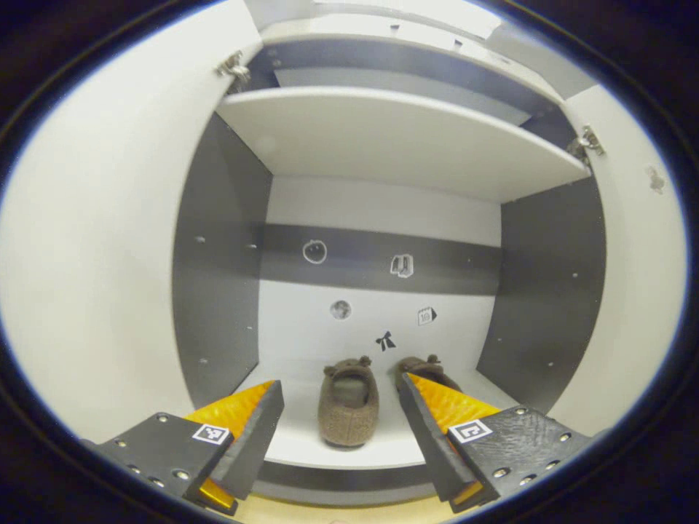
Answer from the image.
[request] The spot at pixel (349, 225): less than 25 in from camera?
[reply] Yep.
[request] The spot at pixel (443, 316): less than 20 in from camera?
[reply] Yep.
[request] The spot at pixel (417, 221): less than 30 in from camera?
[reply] Yep.
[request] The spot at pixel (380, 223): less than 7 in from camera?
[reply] Nope.
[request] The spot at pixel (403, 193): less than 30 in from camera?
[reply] Yep.
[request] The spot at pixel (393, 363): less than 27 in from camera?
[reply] Yep.
